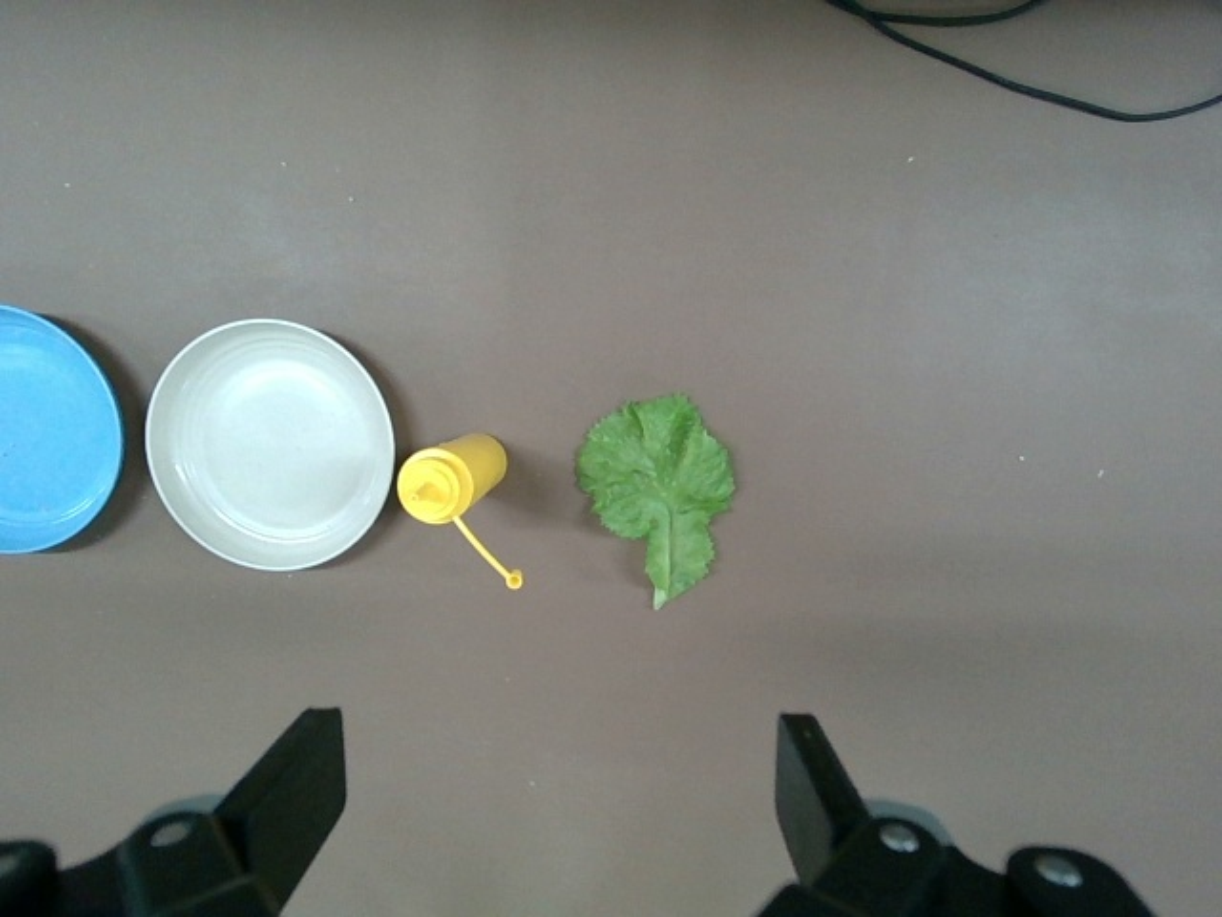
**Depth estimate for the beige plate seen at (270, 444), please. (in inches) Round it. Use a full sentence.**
Relative to the camera, the beige plate seen at (270, 444) sits at a depth of 23 in.

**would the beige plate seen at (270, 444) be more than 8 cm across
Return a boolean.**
True

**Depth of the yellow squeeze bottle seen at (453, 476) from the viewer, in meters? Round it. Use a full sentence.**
The range from the camera to the yellow squeeze bottle seen at (453, 476) is 0.45 m.

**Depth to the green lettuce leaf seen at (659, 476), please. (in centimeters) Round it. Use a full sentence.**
The distance from the camera to the green lettuce leaf seen at (659, 476) is 58 cm.

